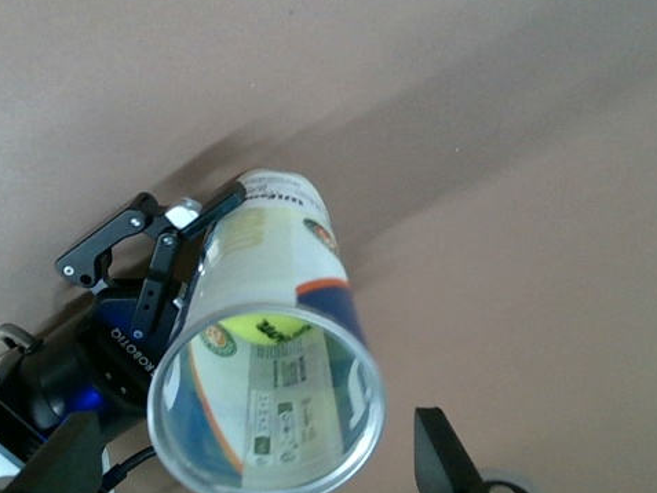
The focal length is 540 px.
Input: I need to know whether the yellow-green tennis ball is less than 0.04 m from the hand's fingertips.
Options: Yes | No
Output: No
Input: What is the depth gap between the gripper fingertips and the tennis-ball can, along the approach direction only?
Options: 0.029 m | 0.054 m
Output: 0.054 m
